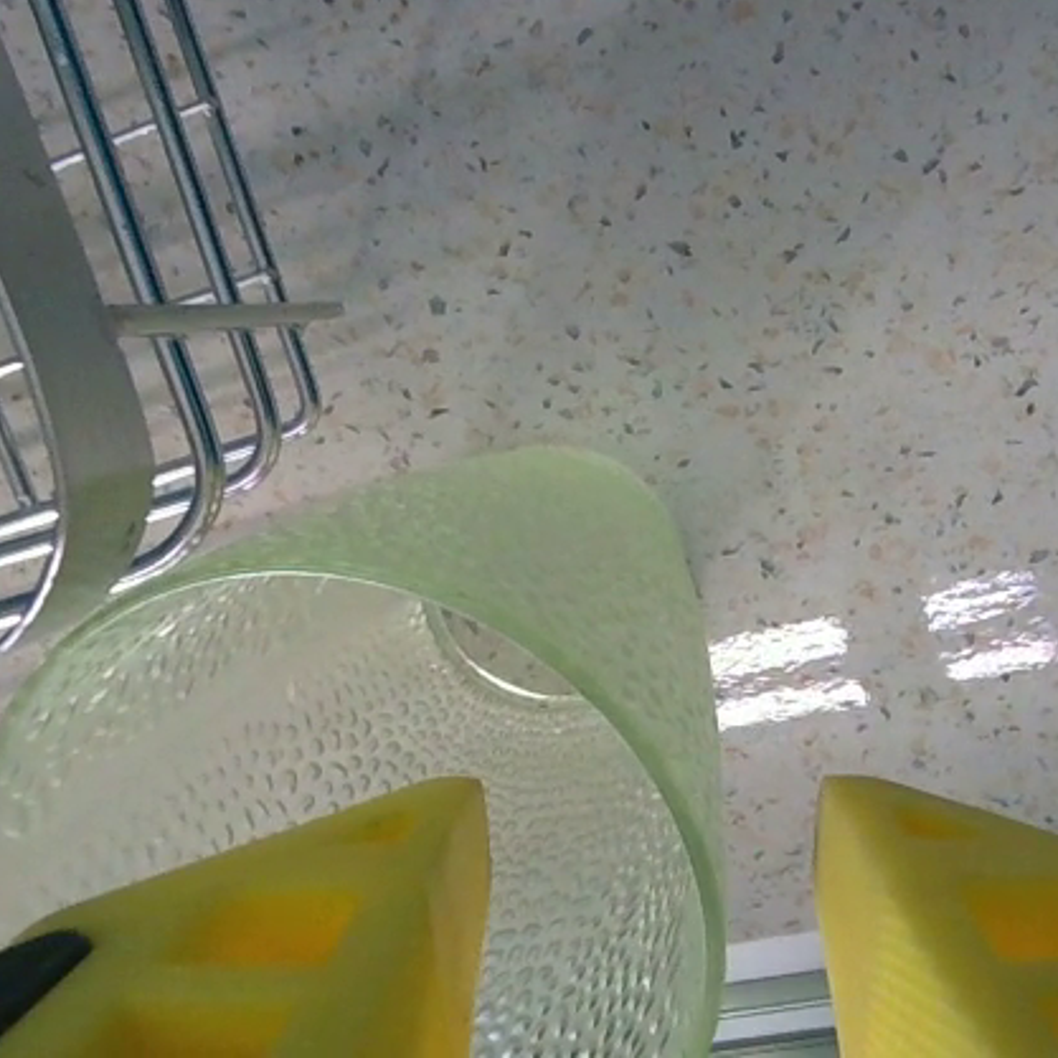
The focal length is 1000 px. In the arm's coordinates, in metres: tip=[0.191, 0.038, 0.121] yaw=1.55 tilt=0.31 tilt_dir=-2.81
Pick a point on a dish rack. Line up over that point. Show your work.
Dish rack: pixel (41, 252)
Going straight down, the gripper lands at: (650, 828)
Gap right in the image ≈ -0.058 m
Gap up in the image ≈ 0.054 m
Image right, in the arm's axes = (cos(yaw), sin(yaw)) = (cos(1.55), sin(1.55)) = (0.021, 1.000)
Image up, in the arm's axes = (-sin(yaw), cos(yaw)) = (-1.000, 0.021)
Move = gap right × image right + gap up × image up = -0.058 × (0.021, 1.000) + 0.054 × (-1.000, 0.021) = (-0.055, -0.057) m
Target = tip + move = (0.191, 0.038) + (-0.055, -0.057) = (0.136, -0.019) m
Distance to move = √((-0.055)² + (-0.057)²) = 0.079 m
Lined up already (within 0.02 m)? 0.079 ≥ 0.02, so no
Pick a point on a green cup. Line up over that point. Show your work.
Green cup: pixel (511, 574)
Going straight down, the gripper lands at: (650, 828)
Gap right in the image ≈ -0.014 m
Gap up in the image ≈ 0.023 m
Image right, in the arm's axes = (cos(yaw), sin(yaw)) = (cos(1.55), sin(1.55)) = (0.021, 1.000)
Image up, in the arm's axes = (-sin(yaw), cos(yaw)) = (-1.000, 0.021)
Move = gap right × image right + gap up × image up = -0.014 × (0.021, 1.000) + 0.023 × (-1.000, 0.021) = (-0.023, -0.014) m
Target = tip + move = (0.191, 0.038) + (-0.023, -0.014) = (0.168, 0.024) m
Distance to move = √((-0.023)² + (-0.014)²) = 0.027 m
Lined up already (within 0.02 m)? 0.027 ≥ 0.02, so no
